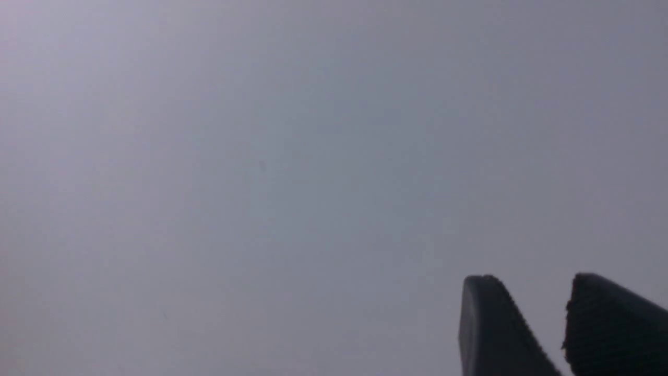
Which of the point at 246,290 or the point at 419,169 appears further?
the point at 246,290

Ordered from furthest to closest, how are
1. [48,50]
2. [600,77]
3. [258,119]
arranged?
[48,50] → [258,119] → [600,77]

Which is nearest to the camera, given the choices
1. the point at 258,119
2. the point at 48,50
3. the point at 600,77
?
the point at 600,77

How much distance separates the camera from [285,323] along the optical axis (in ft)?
1.635

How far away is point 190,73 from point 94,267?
9.64 inches

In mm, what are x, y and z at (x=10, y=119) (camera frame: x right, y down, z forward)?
(-374, -86, 532)

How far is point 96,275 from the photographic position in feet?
1.753

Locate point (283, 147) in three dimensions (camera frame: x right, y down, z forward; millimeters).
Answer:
(-61, -50, 476)

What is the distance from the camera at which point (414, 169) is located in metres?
0.454

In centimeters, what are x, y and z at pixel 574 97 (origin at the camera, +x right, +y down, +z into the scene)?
(20.4, -8.8, 42.2)

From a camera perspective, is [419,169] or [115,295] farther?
[115,295]

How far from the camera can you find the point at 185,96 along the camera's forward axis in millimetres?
489

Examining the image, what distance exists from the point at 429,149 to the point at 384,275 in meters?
0.132

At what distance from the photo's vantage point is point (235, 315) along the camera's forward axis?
50.8cm

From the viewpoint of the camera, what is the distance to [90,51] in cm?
50.3

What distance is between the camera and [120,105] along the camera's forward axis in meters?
0.504

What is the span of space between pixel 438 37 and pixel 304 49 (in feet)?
0.418

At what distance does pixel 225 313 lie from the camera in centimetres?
51.1

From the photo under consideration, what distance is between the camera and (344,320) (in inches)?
19.11

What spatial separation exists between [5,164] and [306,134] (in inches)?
13.99

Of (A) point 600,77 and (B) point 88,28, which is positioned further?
(B) point 88,28

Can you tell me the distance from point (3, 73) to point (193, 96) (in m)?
0.230

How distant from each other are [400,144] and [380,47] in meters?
0.093
